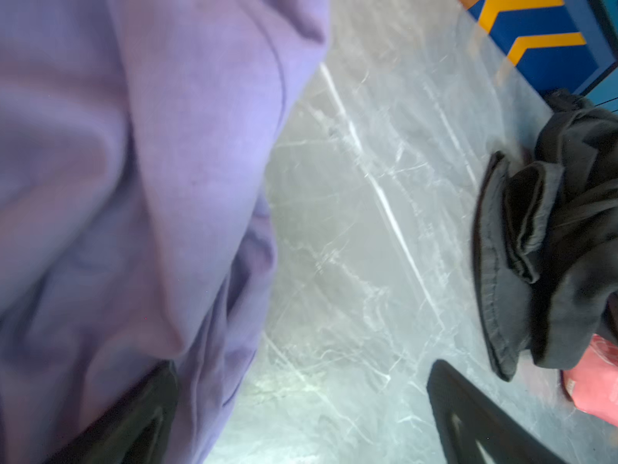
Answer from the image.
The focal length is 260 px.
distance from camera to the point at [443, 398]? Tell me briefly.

It's 89 millimeters away.

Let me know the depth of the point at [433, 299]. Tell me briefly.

That's 210 millimeters.

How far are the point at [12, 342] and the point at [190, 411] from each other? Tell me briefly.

Best guess: 61 millimeters.

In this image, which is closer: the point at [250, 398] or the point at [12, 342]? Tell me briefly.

Looks like the point at [12, 342].

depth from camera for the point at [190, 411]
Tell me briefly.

Roughly 100 millimeters.

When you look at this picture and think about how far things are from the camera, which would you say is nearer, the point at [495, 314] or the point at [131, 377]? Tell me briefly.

Going with the point at [131, 377].

